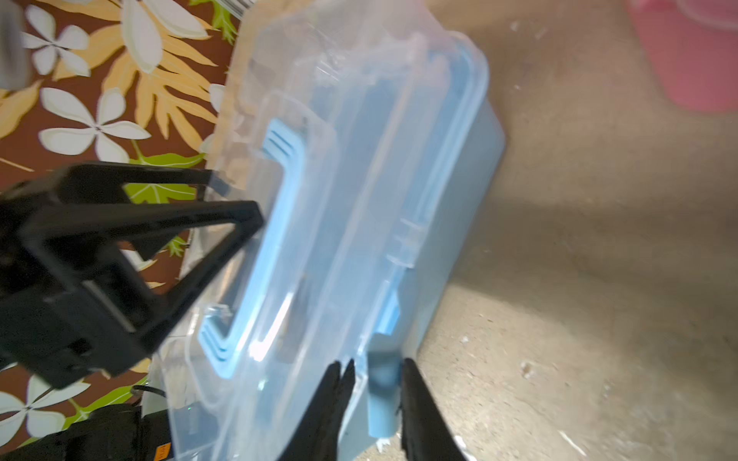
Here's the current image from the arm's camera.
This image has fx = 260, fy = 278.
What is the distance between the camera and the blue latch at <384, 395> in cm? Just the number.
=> 9.1
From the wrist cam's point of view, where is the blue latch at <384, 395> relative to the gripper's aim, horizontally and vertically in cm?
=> right: 0.6, down: 0.2
